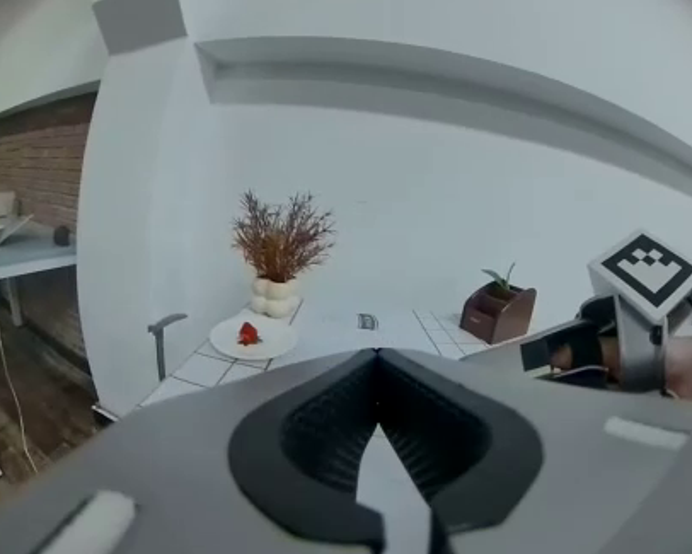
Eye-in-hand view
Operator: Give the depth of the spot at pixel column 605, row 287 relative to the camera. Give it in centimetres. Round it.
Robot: 11 centimeters
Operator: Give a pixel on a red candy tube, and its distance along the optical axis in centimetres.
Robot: no red candy tube visible
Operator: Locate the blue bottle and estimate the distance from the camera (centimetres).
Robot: no blue bottle visible
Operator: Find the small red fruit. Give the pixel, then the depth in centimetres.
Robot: column 246, row 334, 43 centimeters
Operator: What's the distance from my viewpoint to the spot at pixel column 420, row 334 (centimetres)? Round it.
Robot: 55 centimeters
